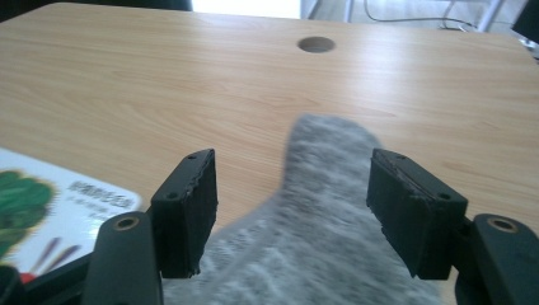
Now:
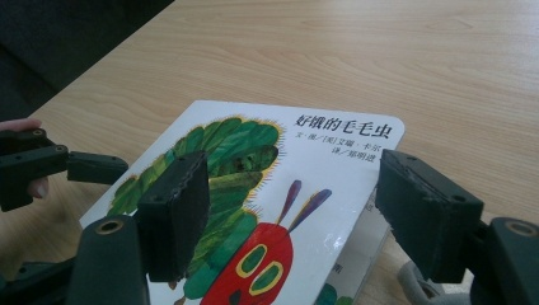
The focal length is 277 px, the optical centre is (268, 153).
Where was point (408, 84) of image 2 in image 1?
[173, 129]
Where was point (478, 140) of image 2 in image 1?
hidden
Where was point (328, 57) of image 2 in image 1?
[123, 105]
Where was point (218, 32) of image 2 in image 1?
[28, 70]
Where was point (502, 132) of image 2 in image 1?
[217, 164]
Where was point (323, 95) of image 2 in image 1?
[108, 137]
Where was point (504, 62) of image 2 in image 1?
[234, 117]
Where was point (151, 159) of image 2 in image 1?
out of view
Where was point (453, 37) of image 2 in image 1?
[214, 96]
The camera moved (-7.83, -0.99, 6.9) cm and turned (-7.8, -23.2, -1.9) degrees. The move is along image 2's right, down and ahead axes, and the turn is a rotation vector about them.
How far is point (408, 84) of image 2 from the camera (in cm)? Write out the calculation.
Same point in image 1: (173, 129)
Lens distortion: small
With the camera's turn undone = (173, 129) rotated by (7.8, 23.2, 1.9) degrees = (290, 91)
Parallax in x = 290 - 408 = -118 px
Pixels from centre = 290 - 268 = 22 px
Depth = (focal length * move right - pixels from centre * move ahead) / parallax = (277 * (-7.83) - 22 * 6.9) / (-118) = (-2168.91 - 151.8) / (-118) = -2320.71 / (-118) = 19.7 cm
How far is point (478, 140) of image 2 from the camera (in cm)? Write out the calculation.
Same point in image 1: hidden, so can't triangulate
Depth: about 15.1 cm
